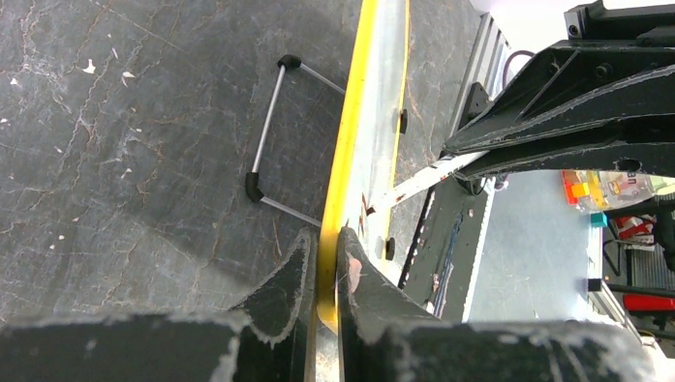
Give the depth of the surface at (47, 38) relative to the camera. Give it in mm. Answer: 270 mm
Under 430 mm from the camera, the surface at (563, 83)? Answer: Yep
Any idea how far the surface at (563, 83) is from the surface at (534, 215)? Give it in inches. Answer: 23.4 in
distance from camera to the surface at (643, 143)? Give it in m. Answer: 0.182 m
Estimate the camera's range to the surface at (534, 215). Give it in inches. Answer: 29.4 in
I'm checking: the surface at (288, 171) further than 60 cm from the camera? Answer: Nope
